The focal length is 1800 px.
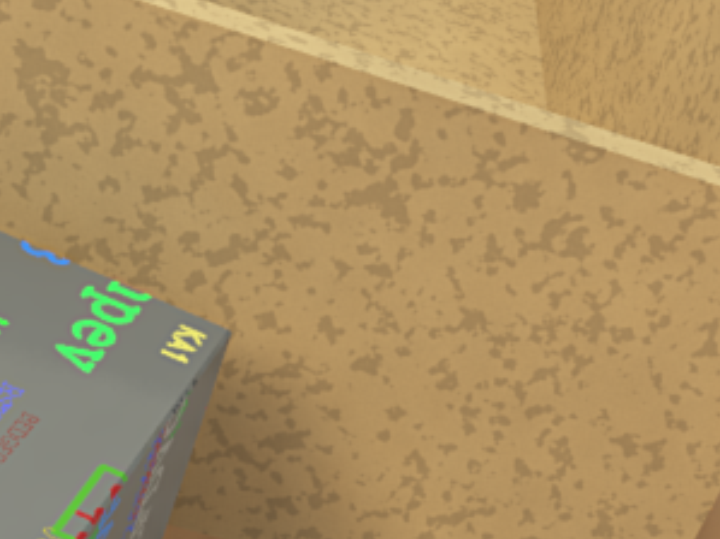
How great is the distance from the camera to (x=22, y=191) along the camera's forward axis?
0.365 meters

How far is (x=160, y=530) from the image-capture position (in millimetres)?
362

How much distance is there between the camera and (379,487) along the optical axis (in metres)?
0.399

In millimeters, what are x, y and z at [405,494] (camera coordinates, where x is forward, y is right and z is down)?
(400, 10, 50)

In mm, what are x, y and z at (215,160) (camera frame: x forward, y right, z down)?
(360, -29, -22)

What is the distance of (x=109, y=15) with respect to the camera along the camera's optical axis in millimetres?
345

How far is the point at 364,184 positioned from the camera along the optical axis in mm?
361

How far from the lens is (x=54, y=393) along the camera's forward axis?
1.018ft

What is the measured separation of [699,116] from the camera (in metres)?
0.466

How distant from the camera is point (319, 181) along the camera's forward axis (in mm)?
361

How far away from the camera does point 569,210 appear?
1.187ft
